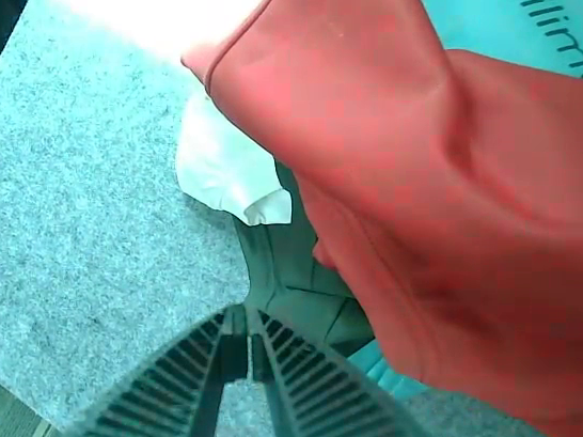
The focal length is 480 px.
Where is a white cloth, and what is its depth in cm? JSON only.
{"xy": [223, 168], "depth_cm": 24.9}
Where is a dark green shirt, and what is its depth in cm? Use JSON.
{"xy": [292, 270], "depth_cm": 25.4}
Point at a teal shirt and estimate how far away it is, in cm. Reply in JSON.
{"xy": [532, 25], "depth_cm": 19.7}
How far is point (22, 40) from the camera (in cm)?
31.1
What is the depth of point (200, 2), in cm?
28.7
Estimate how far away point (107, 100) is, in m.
0.300
